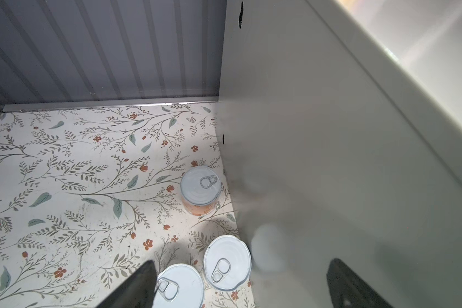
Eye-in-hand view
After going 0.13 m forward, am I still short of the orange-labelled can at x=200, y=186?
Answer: yes
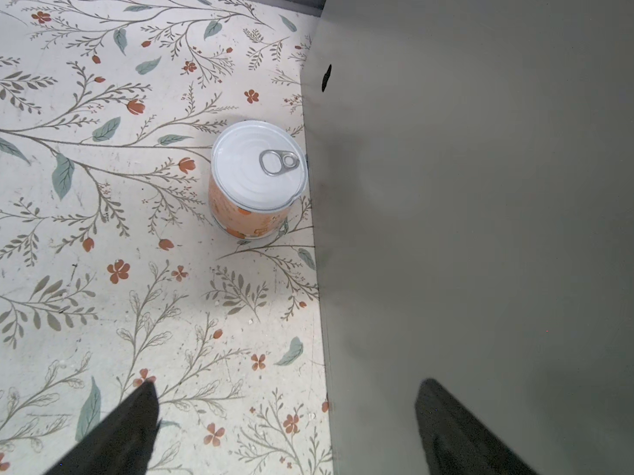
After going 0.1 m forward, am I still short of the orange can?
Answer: yes
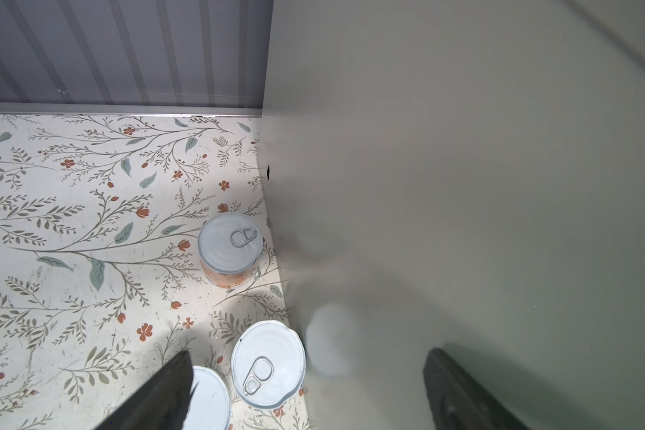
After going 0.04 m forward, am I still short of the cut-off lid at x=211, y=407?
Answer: yes
